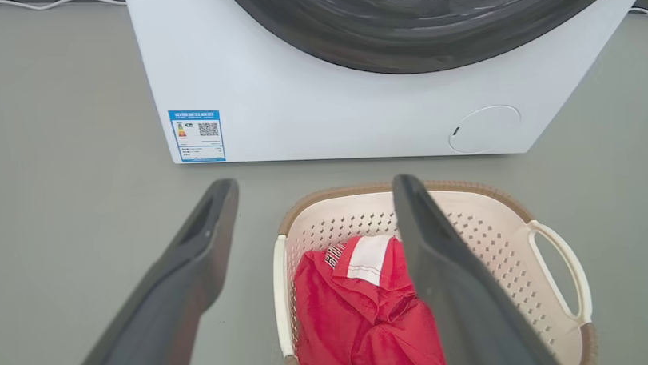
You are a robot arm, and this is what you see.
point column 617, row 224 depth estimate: 68cm.
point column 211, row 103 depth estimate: 54cm.
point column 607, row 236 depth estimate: 66cm.
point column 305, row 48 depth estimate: 44cm.
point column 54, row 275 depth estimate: 55cm.
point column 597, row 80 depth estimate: 94cm.
